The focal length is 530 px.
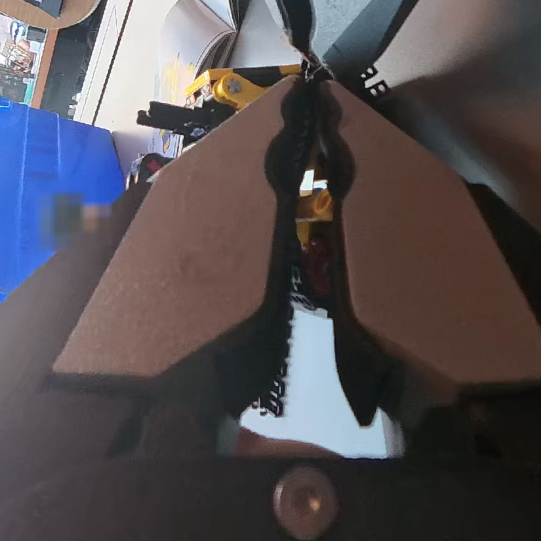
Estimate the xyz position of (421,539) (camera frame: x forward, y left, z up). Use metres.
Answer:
(0.054, -0.014, -0.023)

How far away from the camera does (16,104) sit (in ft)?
1.583

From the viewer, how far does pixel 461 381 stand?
68mm

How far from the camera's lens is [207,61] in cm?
26.5

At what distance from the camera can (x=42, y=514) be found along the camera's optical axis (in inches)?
2.29

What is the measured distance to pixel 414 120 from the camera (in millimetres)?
142

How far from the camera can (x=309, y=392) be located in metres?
0.186

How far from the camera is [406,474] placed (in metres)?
0.058

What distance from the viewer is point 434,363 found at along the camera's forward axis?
0.228 feet

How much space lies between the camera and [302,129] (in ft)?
0.396
